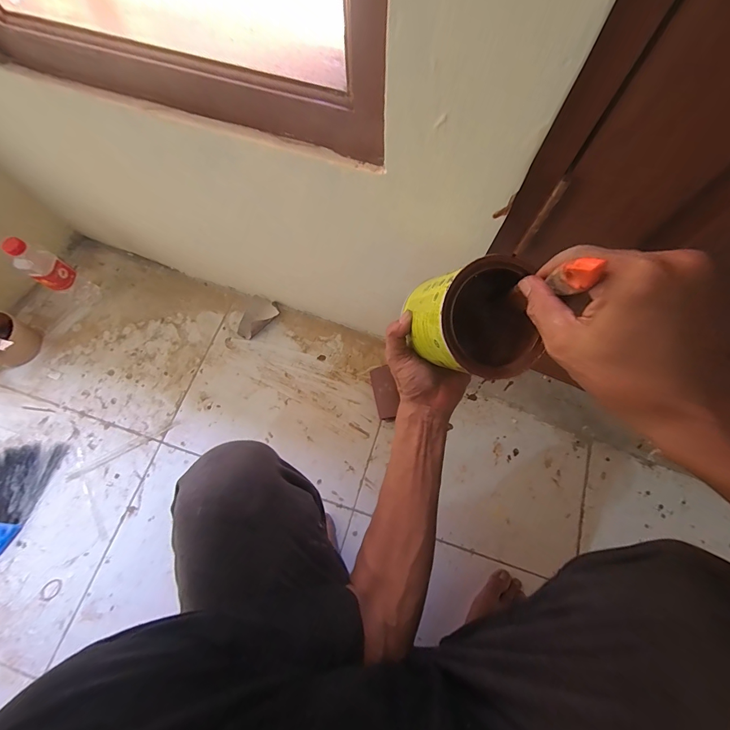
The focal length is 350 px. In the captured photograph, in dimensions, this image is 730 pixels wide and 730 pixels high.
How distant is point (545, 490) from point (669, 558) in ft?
1.117

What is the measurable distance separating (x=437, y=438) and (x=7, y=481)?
0.778 m

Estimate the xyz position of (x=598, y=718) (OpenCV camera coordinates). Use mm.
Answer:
(207, 314, 310)

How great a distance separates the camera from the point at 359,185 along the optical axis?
1.269ft

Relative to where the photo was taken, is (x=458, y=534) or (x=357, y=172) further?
(x=458, y=534)

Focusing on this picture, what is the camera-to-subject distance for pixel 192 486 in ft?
1.033

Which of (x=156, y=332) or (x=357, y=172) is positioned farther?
(x=156, y=332)

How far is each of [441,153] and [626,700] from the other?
20.07 inches

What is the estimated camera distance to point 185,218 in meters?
0.695

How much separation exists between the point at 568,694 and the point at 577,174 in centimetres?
47.8

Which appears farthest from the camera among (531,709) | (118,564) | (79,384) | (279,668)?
(79,384)

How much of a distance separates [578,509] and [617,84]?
64.8cm

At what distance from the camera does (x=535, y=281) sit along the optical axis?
240 millimetres

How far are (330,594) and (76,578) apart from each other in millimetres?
560

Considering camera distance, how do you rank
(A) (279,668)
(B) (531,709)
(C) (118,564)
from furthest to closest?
(C) (118,564) → (B) (531,709) → (A) (279,668)

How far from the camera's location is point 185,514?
0.301m

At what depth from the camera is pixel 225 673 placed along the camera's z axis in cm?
23.0

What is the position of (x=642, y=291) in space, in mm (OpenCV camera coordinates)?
(139, -37, 175)

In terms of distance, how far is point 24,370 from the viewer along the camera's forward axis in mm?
724

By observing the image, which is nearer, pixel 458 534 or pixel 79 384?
pixel 458 534

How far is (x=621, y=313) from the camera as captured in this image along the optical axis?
182 millimetres

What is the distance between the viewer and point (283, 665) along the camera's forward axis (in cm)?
25.6

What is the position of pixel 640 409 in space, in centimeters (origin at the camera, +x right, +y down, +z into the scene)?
(15.1, 2.5, 19.2)
